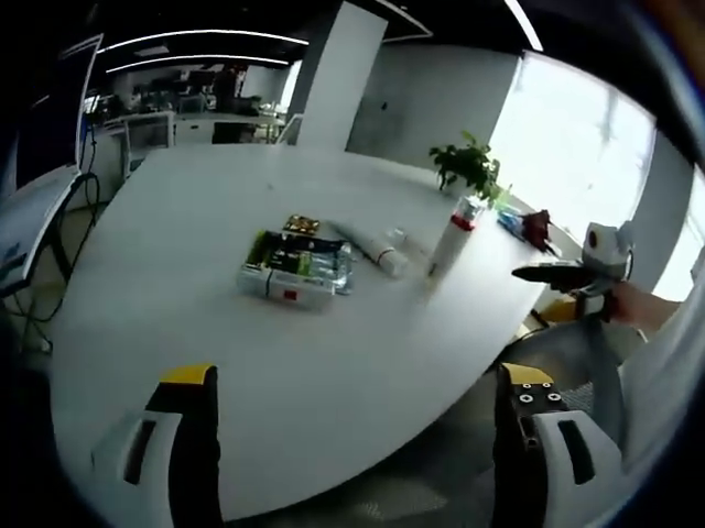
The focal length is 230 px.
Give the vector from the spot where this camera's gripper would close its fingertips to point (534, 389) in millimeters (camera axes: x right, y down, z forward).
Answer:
(75, 1, -60)

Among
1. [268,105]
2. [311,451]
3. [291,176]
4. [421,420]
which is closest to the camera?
[311,451]

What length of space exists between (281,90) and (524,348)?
6199 millimetres

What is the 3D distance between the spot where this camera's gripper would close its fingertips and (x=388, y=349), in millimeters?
157

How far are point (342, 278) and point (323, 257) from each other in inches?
2.00

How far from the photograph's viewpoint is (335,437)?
6.61 inches

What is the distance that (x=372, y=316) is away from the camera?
0.30m

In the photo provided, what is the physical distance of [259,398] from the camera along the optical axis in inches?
6.95

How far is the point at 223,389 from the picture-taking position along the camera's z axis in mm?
169

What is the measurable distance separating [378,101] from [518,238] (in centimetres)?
312.0

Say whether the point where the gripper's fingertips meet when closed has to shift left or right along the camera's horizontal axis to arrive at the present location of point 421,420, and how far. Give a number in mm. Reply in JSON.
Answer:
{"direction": "right", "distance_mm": 69}

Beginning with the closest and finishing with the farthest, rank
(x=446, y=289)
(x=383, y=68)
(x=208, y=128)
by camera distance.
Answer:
(x=446, y=289), (x=208, y=128), (x=383, y=68)

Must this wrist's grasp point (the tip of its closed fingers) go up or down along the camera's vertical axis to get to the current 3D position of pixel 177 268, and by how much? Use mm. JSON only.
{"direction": "up", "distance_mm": 44}

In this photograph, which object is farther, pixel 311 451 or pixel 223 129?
pixel 223 129

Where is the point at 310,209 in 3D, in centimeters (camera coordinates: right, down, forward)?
(-10.6, -12.2, 50.3)

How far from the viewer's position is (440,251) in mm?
368

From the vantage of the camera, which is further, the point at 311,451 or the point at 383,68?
the point at 383,68

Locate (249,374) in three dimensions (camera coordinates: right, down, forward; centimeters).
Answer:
(-10.5, 10.8, 19.2)

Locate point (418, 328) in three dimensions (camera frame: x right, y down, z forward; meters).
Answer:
(0.084, 0.089, 0.309)

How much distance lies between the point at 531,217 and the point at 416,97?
2.50 m

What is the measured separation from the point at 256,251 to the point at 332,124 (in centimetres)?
285.7

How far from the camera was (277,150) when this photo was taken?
0.93 meters

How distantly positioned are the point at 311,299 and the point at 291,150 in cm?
95.2

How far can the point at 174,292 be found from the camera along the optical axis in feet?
0.75

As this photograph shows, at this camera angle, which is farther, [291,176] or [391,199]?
[391,199]

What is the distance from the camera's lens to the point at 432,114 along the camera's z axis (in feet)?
7.96

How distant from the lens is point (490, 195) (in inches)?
38.20
